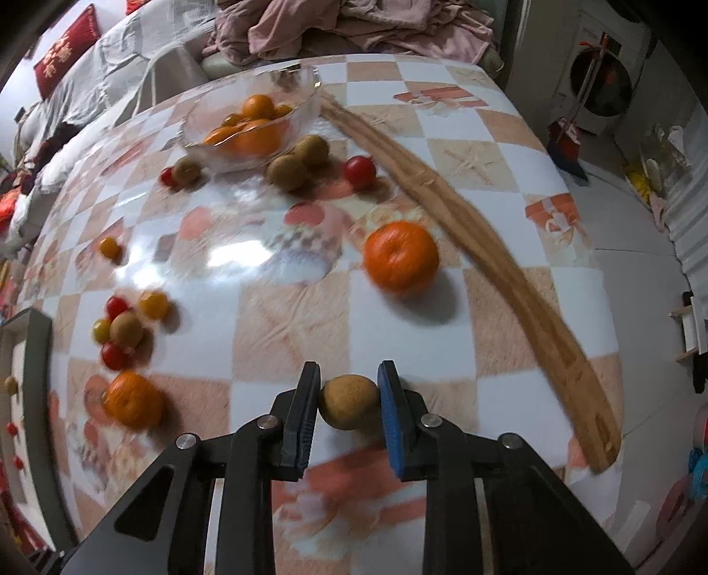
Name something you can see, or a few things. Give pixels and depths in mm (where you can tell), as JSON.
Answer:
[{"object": "checkered table", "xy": [310, 319], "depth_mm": 147}, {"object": "long wooden strip", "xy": [487, 248], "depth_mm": 141}, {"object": "glass bowl", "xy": [305, 82]}, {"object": "tangerine", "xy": [401, 258], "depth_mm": 122}, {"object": "brown longan", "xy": [348, 401], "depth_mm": 102}, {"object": "red tomato", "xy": [359, 171], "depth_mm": 161}]

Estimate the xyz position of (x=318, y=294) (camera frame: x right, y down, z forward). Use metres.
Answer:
(-0.016, -0.004, 0.152)

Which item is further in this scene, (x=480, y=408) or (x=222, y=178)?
(x=222, y=178)

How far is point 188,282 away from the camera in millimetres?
163

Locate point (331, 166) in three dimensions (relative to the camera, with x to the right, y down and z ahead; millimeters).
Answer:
(-12, -103, 188)

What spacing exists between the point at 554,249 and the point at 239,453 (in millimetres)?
208

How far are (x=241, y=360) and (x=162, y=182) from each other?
0.190m

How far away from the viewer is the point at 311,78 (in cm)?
17.3

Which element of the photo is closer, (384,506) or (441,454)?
(441,454)

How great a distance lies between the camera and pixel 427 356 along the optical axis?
13.5 cm

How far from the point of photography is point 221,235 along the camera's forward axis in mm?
174

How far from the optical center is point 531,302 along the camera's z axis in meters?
0.127

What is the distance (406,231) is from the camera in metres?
0.125

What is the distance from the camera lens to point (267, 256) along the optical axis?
0.536 feet

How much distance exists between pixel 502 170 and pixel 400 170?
9.1 centimetres

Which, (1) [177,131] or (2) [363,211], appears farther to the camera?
(1) [177,131]

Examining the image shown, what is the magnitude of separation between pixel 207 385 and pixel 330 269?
100 mm

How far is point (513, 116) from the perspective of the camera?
8.02 inches
